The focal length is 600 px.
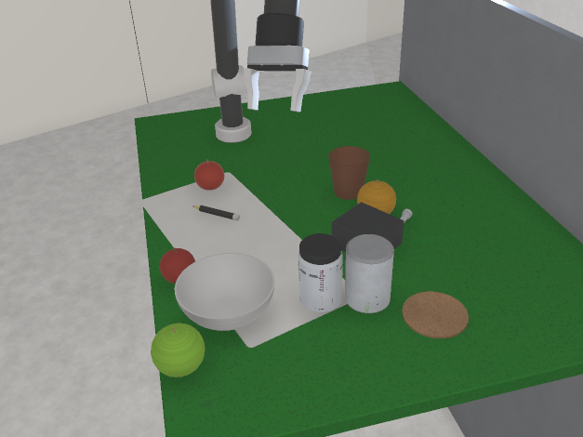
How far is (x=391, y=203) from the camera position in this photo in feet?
3.777

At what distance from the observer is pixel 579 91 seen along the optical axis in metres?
1.036

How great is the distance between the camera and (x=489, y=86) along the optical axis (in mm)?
1306

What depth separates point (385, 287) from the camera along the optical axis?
94.0 cm

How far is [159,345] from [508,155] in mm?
846

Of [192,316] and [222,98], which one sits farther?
[222,98]

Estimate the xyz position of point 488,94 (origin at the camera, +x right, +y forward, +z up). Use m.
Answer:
(0.431, 1.314, 0.272)

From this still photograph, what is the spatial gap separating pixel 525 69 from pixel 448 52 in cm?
31.3

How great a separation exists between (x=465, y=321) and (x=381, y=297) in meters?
0.134

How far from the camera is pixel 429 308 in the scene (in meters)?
0.967

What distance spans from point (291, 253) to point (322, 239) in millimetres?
170

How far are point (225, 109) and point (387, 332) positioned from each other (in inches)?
29.18

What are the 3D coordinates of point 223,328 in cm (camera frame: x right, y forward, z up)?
(-10.3, 90.2, -16.7)

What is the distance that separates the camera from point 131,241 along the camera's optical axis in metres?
2.599

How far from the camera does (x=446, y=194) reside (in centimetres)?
124.8

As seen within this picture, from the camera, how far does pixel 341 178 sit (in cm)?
121.2

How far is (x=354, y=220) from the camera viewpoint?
1089 mm

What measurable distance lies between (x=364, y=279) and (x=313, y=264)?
8.1 cm

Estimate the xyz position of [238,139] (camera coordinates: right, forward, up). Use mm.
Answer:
(-131, 1466, 196)
